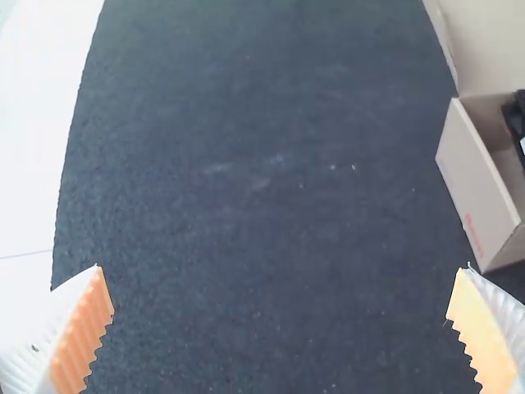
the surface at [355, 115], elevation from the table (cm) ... 0
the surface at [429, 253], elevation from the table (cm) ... 0
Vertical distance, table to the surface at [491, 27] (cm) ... 13
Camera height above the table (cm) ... 35
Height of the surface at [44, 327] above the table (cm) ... 26
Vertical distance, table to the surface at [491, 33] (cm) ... 13
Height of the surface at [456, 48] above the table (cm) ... 12
